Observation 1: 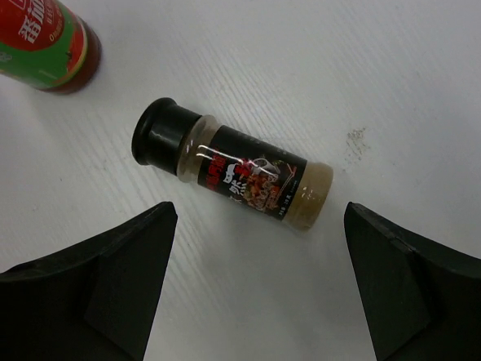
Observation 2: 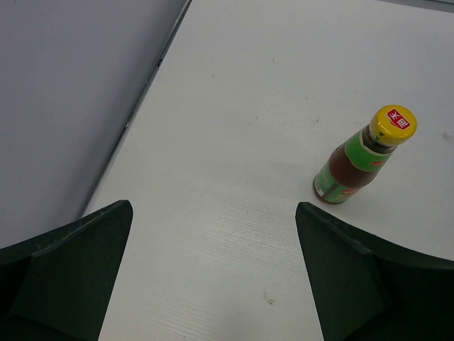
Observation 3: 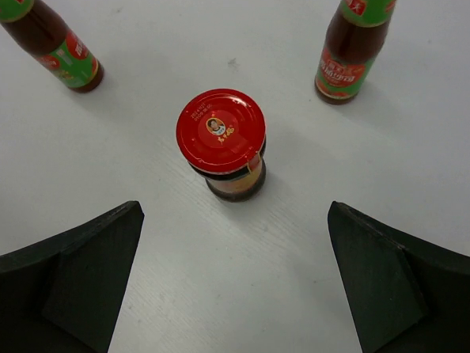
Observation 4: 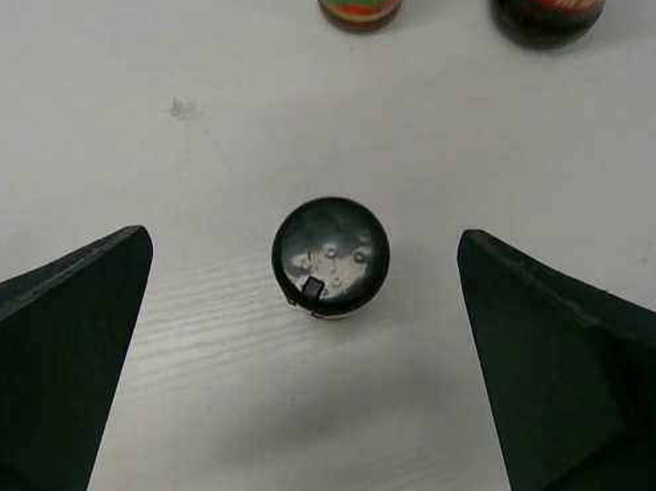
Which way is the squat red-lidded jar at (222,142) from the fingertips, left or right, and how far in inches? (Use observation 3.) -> 0.3 to the left
